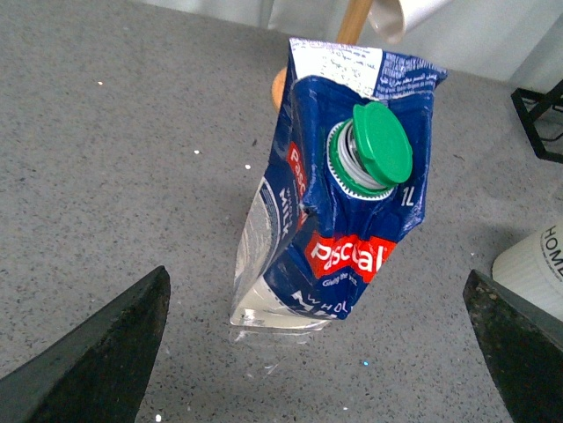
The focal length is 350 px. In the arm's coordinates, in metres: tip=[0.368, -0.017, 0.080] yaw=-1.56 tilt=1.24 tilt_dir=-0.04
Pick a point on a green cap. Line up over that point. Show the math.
Green cap: pixel (383, 147)
Spot straight below the gripper: (252, 417)
Offset right in the image ≈ 0.021 m
Offset up in the image ≈ 0.044 m
Image right, in the arm's axes = (cos(yaw), sin(yaw)) = (cos(-1.56), sin(-1.56)) = (0.011, -1.000)
Image up, in the arm's axes = (-sin(yaw), cos(yaw)) = (1.000, 0.011)
Move = offset right × image right + offset up × image up = 0.021 × (0.011, -1.000) + 0.044 × (1.000, 0.011) = (0.044, -0.021) m
New position = tip + move = (0.368, -0.017) + (0.044, -0.021) = (0.412, -0.038) m
Distance to move = √(0.044² + (-0.021)²) = 0.049 m
Lined up to begin with (within 0.02 m)? 0.049 ≥ 0.02, so no
